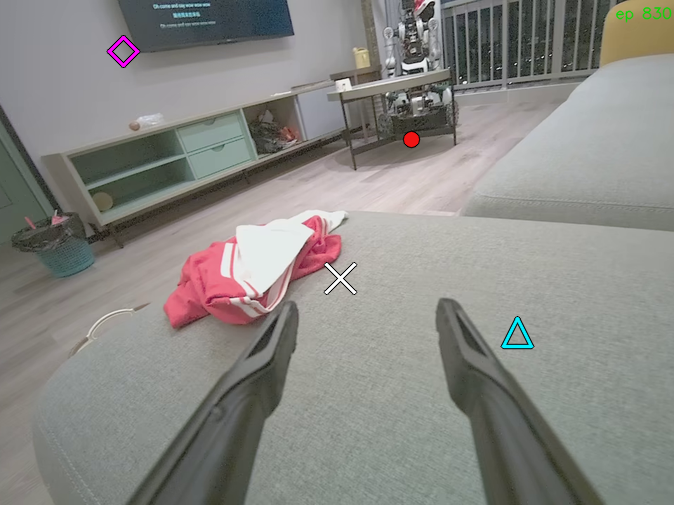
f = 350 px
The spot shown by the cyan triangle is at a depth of 236 millimetres.
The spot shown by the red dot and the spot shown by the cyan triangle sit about 2758 millimetres from each other.
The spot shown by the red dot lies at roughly 2784 millimetres from the camera.
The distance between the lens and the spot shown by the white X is 369 millimetres.
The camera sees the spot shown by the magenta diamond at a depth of 2090 millimetres.
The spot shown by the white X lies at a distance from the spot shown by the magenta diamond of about 2400 millimetres.
